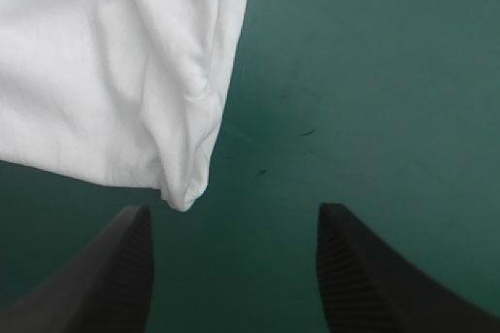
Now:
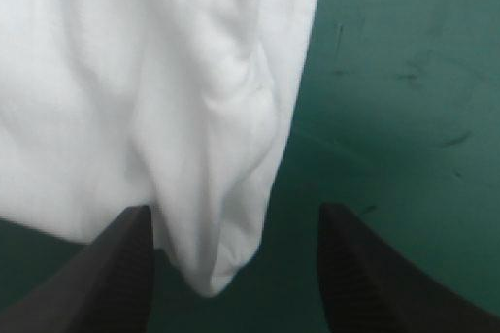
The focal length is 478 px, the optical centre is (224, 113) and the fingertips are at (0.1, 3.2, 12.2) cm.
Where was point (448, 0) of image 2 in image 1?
[301, 56]
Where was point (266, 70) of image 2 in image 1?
[214, 84]
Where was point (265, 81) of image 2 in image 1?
[214, 89]
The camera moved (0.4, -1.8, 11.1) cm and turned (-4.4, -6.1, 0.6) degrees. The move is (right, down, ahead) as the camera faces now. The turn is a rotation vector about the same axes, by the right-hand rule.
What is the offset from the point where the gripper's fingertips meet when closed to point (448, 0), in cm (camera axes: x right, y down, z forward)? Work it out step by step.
Same point in image 1: (301, 56)
Lens distortion: small
With the camera's turn undone = (301, 56) rotated by (4.4, 6.1, -0.6) degrees = (355, 15)
Disparity in x = 355 - 448 = -93 px
Pixels from centre = 355 - 224 = 131 px
Depth = (focal length * move right - pixels from centre * move ahead) / disparity = (478 * 0.4 - 131 * 11.1) / (-93) = (191.2 - 1454.1) / (-93) = -1262.9 / (-93) = 13.6 cm
Right of the camera = (x - centre x) * depth / focal length = (448 - 224) * 13.6 / 478 = 6.4 cm
Down from the camera = (y - centre y) * depth / focal length = (0 - 113) * 13.6 / 478 = -3.2 cm
From the fingertips = (right, down, depth) - fingertips = (6.4, -3.2, 13.6) - (0.1, 3.2, 12.2) = (6.3, -6.4, 1.4) cm
Between the fingers? no
